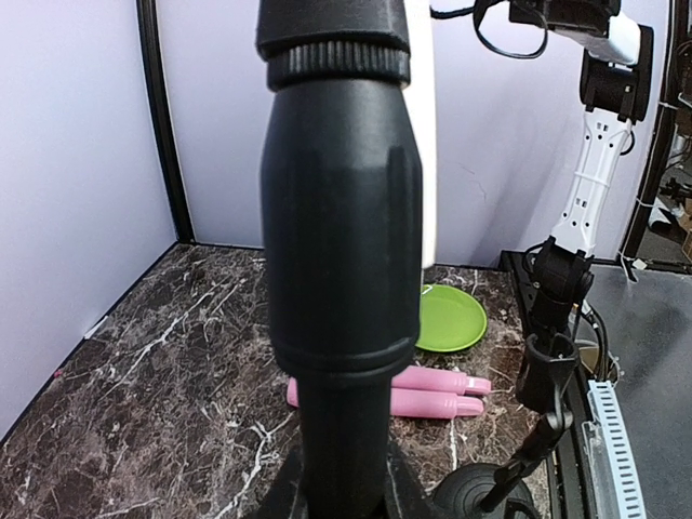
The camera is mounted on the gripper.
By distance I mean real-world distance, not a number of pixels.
| Distance (point (x=223, y=57), point (x=573, y=199)) | 65 cm. |
| viewer distance to point (x=130, y=218) | 67 cm. |
| greater camera distance (point (x=573, y=199), point (x=443, y=160)) | Point (x=443, y=160). |
| camera depth of point (x=610, y=394) | 40 cm. |
